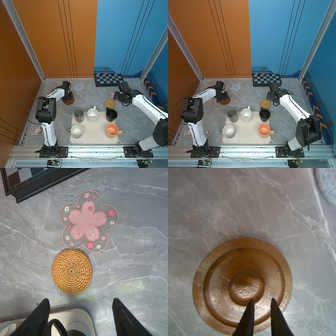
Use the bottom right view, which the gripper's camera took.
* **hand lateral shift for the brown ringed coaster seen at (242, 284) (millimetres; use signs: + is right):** -22
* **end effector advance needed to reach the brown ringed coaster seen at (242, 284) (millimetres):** 18
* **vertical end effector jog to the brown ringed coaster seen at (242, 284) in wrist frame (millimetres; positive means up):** 8
